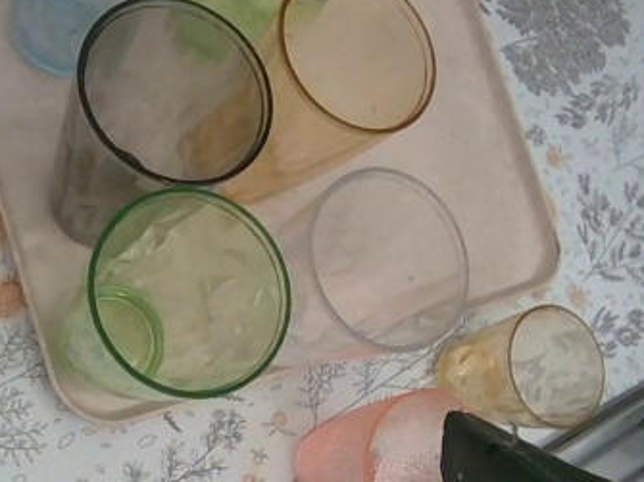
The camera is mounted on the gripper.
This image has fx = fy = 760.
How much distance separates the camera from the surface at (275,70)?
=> The camera is 13.4 inches from the surface at (275,70).
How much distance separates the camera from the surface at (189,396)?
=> The camera is 10.8 inches from the surface at (189,396).
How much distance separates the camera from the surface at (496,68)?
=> The camera is 23.7 inches from the surface at (496,68).
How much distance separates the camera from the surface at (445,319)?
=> The camera is 13.6 inches from the surface at (445,319).
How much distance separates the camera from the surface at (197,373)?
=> The camera is 13.5 inches from the surface at (197,373).
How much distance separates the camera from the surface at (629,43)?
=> The camera is 27.7 inches from the surface at (629,43).
